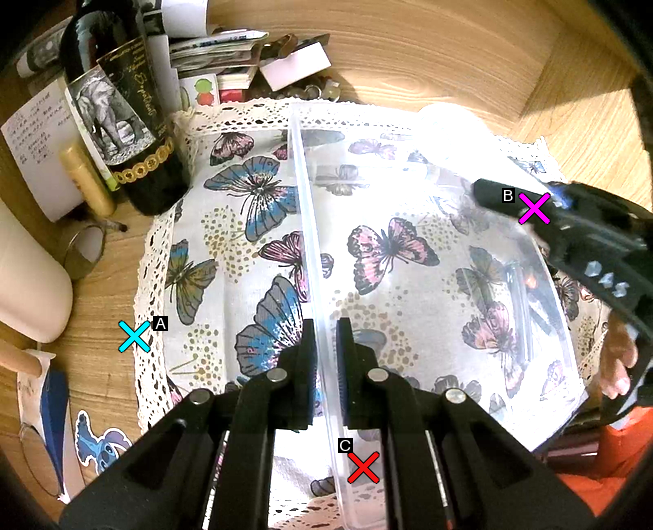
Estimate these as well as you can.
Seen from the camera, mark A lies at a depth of 14.2 cm.
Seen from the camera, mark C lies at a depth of 12.0 cm.
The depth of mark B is 9.4 cm.
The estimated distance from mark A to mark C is 18.5 cm.
